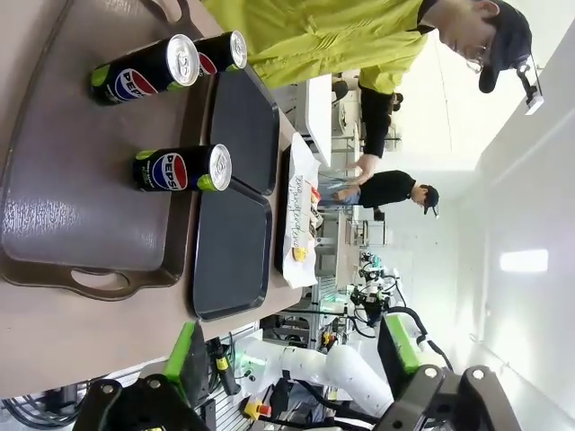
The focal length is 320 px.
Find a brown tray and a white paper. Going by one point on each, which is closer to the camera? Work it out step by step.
Brown tray: at (75, 213), depth ~ 28.0 cm
White paper: at (298, 274), depth ~ 96.9 cm
Compare the depths: 28.0 < 96.9
Answer: brown tray
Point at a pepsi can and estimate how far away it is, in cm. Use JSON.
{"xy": [222, 53], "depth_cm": 34.9}
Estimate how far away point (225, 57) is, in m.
0.353
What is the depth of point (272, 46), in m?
0.621
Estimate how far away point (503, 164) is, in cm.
296.0
